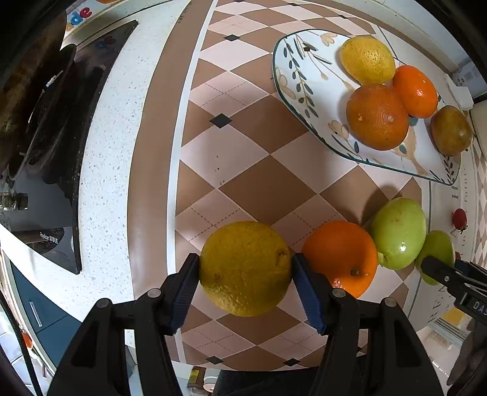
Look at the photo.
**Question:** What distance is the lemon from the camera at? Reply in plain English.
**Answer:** 9.0 cm from the camera.

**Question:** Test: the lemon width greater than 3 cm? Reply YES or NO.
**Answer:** YES.

